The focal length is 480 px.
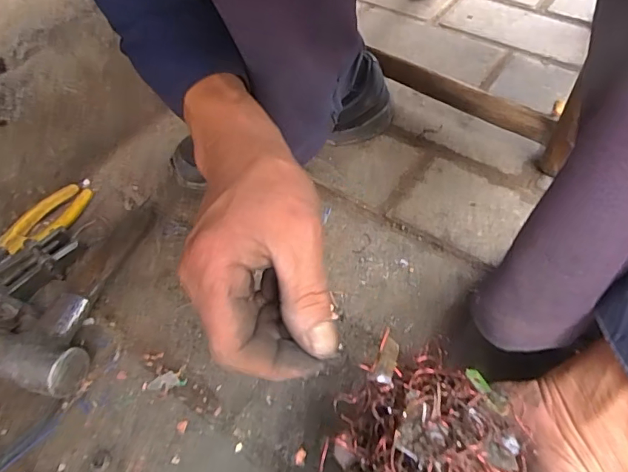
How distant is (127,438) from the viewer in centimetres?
40.4

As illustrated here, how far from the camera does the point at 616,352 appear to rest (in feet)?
0.799

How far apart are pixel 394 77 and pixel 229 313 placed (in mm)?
494

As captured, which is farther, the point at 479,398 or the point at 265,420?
the point at 265,420

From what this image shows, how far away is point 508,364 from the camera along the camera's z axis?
411 mm

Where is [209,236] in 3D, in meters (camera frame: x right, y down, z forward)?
(-0.050, 0.000, 0.230)

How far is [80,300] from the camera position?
0.451m

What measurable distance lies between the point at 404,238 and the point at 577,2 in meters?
0.555

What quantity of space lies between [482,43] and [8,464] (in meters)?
0.755

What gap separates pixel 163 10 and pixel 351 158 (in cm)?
31.4

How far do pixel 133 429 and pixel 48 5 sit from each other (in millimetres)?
435

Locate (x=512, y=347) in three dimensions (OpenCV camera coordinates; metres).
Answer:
(0.117, 0.065, 0.282)

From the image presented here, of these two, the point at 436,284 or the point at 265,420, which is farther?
the point at 436,284

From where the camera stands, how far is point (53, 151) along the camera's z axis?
0.540 m

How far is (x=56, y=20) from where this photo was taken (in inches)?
19.12

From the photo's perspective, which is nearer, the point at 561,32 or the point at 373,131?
the point at 373,131

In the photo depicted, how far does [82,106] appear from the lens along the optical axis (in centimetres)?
54.5

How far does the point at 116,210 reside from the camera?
1.807 ft

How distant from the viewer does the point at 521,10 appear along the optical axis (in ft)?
2.460

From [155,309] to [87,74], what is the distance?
0.279 metres

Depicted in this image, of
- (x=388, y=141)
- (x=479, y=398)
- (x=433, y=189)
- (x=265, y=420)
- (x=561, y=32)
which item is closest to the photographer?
(x=479, y=398)

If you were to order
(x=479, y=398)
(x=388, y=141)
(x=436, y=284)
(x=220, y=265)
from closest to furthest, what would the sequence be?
(x=220, y=265)
(x=479, y=398)
(x=436, y=284)
(x=388, y=141)

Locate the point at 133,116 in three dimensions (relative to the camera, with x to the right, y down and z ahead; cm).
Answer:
(-23.0, -15.4, 60.6)
